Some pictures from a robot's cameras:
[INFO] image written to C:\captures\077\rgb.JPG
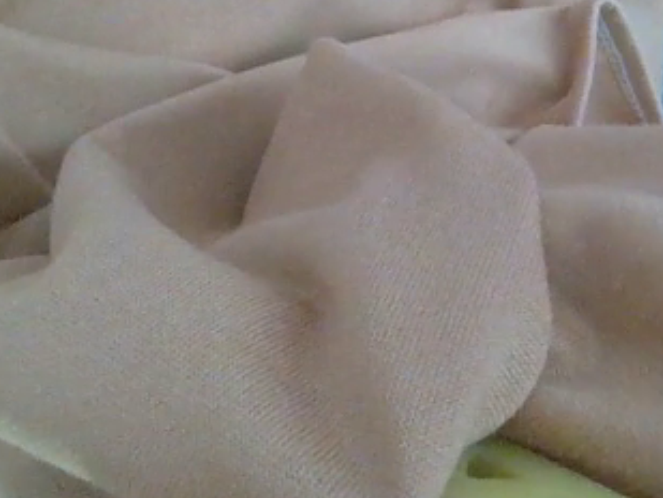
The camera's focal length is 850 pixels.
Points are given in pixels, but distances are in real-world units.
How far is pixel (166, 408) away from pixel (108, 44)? about 0.132 m
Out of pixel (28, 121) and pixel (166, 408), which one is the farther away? pixel (28, 121)
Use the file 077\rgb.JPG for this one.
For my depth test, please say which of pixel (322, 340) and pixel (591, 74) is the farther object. pixel (591, 74)
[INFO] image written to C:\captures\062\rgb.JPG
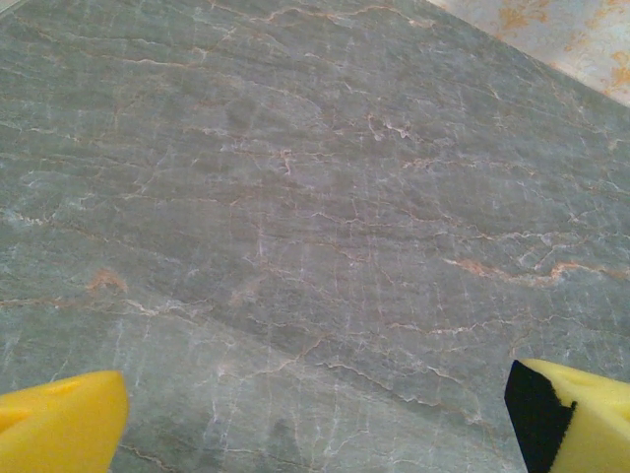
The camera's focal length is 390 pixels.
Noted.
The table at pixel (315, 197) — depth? about 0.271 m
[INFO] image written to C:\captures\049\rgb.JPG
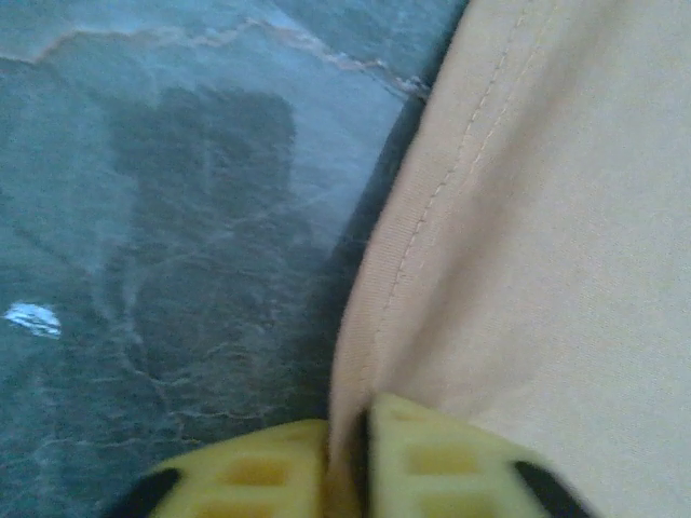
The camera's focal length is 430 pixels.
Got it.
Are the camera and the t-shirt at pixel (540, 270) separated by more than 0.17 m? no
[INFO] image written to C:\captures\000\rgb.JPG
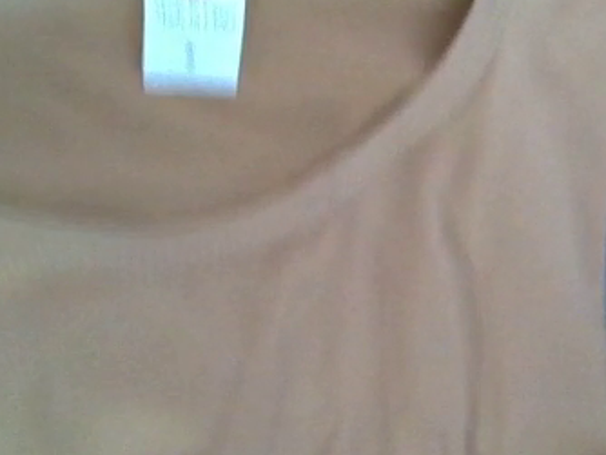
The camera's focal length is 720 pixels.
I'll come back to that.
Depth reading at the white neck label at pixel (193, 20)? about 0.203 m
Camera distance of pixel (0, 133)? about 0.203 m
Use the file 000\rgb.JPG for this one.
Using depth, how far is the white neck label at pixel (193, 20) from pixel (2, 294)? about 0.090 m
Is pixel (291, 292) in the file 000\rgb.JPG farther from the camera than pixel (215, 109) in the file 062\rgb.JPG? no
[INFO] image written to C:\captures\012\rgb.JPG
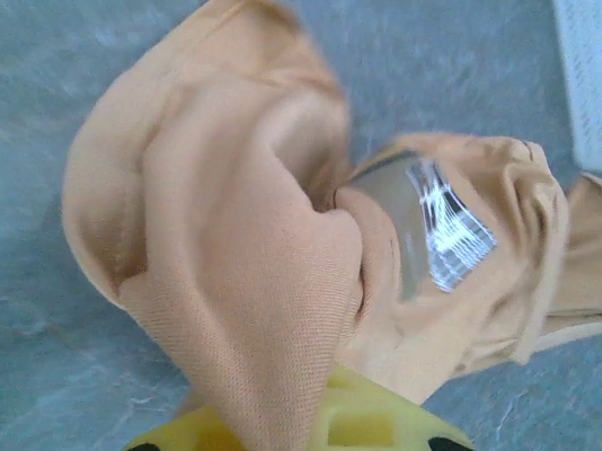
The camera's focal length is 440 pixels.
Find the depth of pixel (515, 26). about 0.465 m
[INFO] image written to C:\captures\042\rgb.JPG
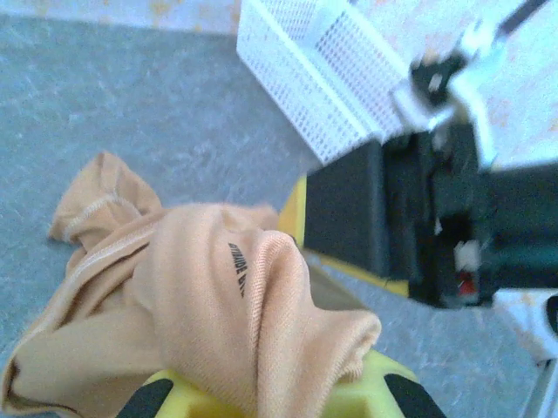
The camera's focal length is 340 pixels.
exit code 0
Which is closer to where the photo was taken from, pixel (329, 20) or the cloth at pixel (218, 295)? the cloth at pixel (218, 295)
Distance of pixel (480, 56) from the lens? about 0.165 m
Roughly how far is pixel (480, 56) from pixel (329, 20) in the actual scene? about 0.543 m
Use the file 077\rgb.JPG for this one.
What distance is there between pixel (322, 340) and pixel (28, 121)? about 0.121 m
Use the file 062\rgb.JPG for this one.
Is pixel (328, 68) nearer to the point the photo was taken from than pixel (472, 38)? yes
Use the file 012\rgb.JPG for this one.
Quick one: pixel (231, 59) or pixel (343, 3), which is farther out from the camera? pixel (343, 3)
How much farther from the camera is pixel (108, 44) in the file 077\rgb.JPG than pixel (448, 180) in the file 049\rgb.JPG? 0.103 m
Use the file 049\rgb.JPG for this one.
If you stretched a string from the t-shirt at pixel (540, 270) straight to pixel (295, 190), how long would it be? about 0.060 m
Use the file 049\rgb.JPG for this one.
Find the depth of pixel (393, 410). about 0.080 m
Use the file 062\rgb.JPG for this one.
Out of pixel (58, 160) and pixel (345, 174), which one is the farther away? pixel (345, 174)
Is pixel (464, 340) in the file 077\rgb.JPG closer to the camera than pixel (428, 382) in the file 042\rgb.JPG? yes
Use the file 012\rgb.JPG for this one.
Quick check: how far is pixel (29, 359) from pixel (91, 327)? about 0.032 m
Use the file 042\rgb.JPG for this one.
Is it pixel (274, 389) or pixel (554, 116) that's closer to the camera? pixel (274, 389)
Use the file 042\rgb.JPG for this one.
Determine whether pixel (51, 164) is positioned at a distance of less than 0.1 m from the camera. no
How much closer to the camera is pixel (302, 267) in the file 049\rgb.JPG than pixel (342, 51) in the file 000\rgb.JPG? 0.152 m
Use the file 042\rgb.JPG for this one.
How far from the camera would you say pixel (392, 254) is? about 0.134 m
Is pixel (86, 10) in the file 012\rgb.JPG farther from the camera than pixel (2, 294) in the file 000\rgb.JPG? yes
